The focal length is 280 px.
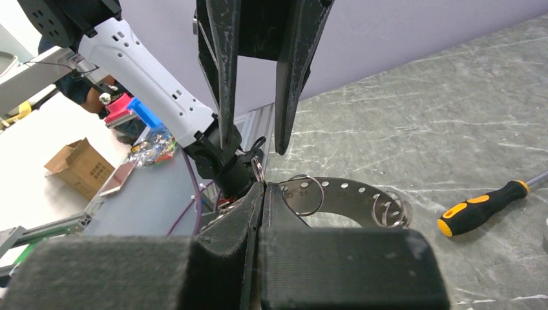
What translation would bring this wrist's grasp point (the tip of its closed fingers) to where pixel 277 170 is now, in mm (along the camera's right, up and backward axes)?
(3, -13, -393)

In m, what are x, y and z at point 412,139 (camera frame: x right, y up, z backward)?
(0.214, 0.023, -0.448)

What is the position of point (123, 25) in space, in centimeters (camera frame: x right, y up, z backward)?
(-21.5, 17.7, -38.3)

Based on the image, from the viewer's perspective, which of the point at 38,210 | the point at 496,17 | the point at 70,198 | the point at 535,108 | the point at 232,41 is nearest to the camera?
the point at 232,41

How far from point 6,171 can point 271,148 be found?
252.8 cm

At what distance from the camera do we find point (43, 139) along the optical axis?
7.842 feet

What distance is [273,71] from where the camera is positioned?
0.700 m

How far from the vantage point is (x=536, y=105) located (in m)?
0.393

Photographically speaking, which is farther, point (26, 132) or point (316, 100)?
point (26, 132)

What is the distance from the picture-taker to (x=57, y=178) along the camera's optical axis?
236.5 centimetres

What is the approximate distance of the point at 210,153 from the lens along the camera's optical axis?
43.7 cm

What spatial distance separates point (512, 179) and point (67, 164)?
2770mm

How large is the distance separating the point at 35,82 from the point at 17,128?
2.164 meters

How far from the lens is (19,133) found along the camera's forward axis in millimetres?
2253

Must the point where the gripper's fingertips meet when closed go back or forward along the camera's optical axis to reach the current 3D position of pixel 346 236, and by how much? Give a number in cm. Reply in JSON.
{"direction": "back", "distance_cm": 11.6}

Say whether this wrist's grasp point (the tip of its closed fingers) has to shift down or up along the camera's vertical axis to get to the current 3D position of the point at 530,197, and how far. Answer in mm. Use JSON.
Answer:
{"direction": "down", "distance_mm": 30}

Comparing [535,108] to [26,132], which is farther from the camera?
[26,132]

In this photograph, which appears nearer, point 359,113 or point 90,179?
point 359,113

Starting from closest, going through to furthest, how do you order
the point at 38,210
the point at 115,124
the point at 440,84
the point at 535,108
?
the point at 535,108 < the point at 440,84 < the point at 115,124 < the point at 38,210

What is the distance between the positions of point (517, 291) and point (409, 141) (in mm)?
243

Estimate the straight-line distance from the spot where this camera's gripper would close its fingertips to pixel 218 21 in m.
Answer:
0.086

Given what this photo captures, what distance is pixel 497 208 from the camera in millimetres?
300

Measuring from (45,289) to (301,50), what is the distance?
134 mm

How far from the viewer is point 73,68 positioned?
30.10 inches

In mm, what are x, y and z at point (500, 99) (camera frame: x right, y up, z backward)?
(343, 85, -429)

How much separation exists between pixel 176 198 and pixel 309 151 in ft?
1.033

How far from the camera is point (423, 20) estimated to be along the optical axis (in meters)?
0.587
